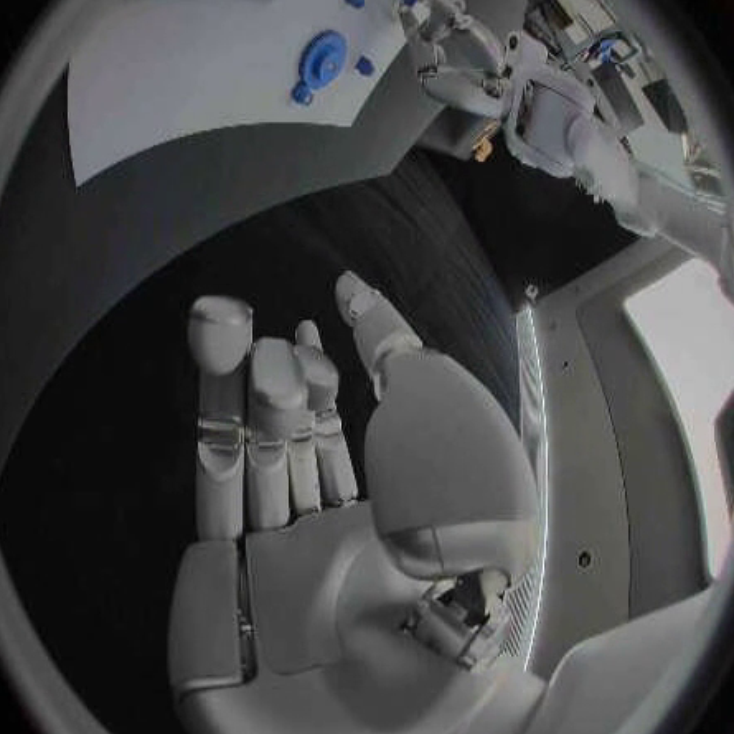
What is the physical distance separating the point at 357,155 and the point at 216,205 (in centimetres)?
35.5

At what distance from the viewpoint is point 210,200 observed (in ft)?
0.68

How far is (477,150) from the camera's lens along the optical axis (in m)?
1.64

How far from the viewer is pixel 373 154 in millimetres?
491

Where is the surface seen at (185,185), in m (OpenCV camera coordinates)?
(-0.190, -0.157, 0.157)

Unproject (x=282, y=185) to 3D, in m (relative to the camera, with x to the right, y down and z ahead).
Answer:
(-0.144, -0.255, 0.322)

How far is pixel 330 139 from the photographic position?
1.020 feet

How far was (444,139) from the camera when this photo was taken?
103.3 centimetres

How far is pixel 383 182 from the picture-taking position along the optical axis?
147.0 cm

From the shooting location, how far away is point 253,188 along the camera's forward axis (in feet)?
0.87

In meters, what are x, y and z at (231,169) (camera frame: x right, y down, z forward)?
(-0.162, -0.196, 0.199)

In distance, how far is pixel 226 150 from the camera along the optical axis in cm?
17.1

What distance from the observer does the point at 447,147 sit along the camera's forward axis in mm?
1131
